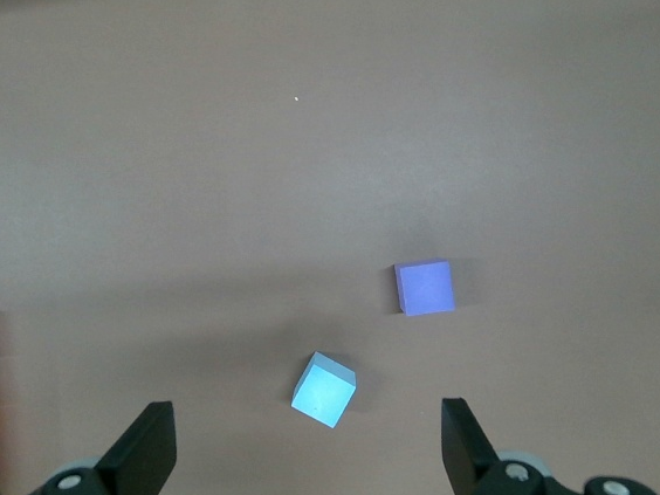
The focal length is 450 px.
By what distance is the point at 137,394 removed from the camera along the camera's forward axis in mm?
618

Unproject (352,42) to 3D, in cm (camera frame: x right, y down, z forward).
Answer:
(3.0, -26.9, 58.9)

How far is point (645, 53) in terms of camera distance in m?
0.58

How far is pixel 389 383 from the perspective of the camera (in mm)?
612

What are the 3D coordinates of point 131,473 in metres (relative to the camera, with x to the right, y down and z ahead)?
(-0.052, 0.059, 0.120)

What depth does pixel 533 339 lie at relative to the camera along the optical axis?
1.984ft

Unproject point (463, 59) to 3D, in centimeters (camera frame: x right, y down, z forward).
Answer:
(17.6, -24.8, 58.7)

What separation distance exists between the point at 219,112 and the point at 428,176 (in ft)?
0.95

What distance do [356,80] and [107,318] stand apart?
1.511 ft

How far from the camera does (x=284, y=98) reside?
0.59 m

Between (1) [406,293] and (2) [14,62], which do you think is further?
(2) [14,62]

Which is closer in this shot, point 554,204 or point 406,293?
point 406,293

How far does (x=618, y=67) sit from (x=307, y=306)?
520 mm

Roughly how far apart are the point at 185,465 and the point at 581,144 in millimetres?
687

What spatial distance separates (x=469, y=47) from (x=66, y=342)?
668 millimetres

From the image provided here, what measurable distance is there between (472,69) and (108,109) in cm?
48.3

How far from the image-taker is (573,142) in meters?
0.59

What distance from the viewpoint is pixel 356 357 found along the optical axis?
0.61 m

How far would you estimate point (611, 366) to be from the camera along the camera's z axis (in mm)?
605

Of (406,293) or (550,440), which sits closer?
(406,293)

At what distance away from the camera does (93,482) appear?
10.5 cm
